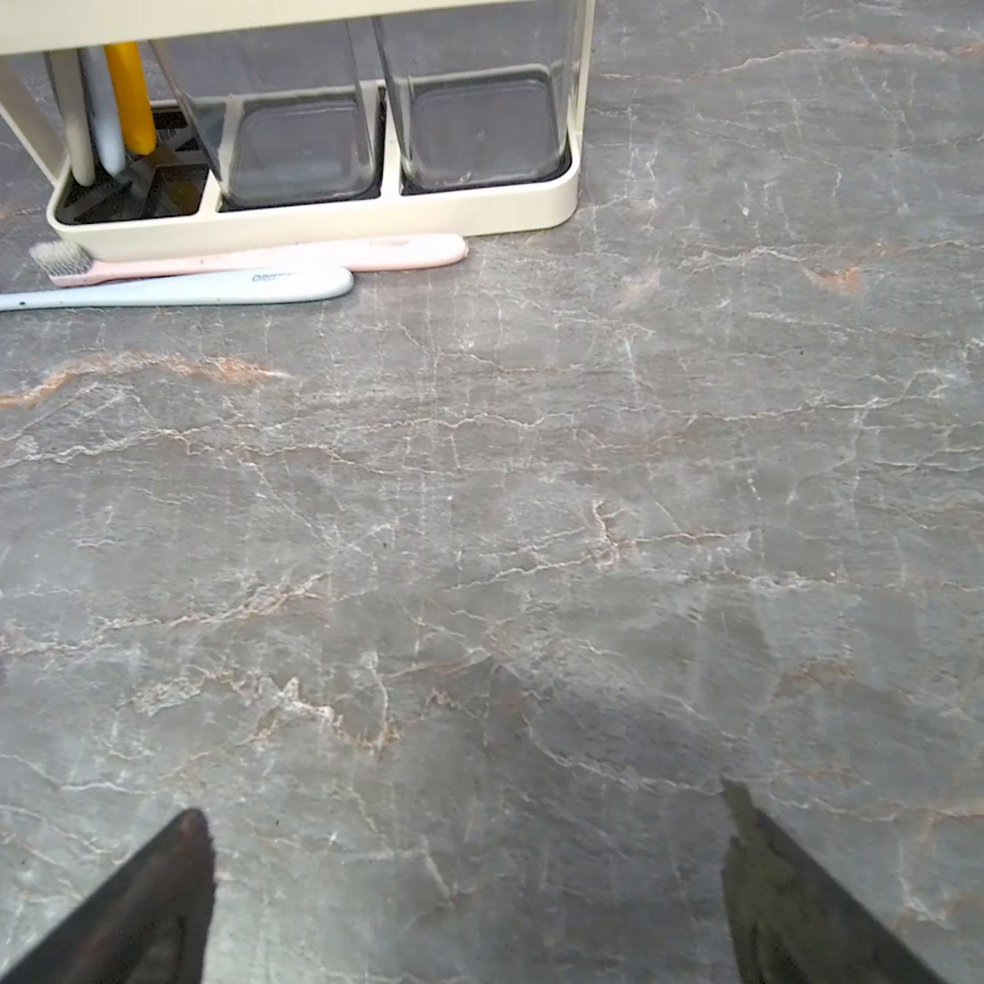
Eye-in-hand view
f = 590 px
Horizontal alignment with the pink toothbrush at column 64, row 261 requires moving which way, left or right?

Left

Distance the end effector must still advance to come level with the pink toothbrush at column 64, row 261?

20.6 centimetres

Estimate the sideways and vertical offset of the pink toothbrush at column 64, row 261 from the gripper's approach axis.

Left 17.3 centimetres, then up 6.5 centimetres

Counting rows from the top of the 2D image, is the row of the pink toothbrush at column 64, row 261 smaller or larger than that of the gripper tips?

Smaller

